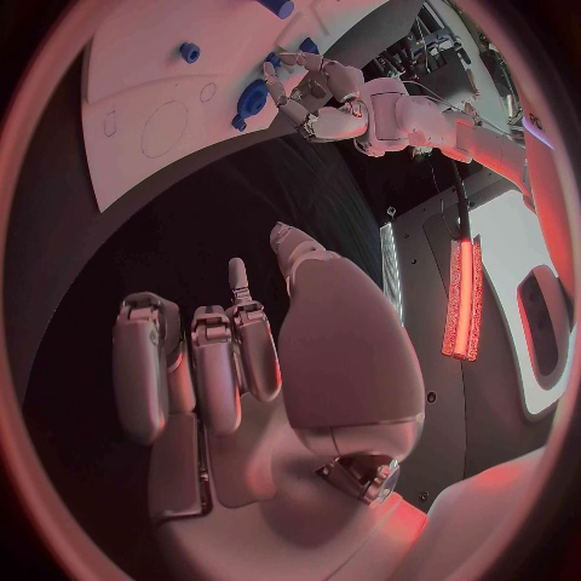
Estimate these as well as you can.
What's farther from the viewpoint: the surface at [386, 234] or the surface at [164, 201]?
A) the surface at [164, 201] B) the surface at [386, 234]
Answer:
B
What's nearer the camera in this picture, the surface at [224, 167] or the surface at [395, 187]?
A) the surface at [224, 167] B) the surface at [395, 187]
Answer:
A
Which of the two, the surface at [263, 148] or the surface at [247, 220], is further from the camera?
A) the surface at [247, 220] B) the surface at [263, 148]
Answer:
B
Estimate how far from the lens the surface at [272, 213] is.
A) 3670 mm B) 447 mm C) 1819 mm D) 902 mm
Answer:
B
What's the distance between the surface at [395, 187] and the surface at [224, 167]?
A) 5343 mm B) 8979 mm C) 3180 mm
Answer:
C
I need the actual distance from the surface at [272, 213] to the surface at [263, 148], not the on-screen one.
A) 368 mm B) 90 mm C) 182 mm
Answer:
C
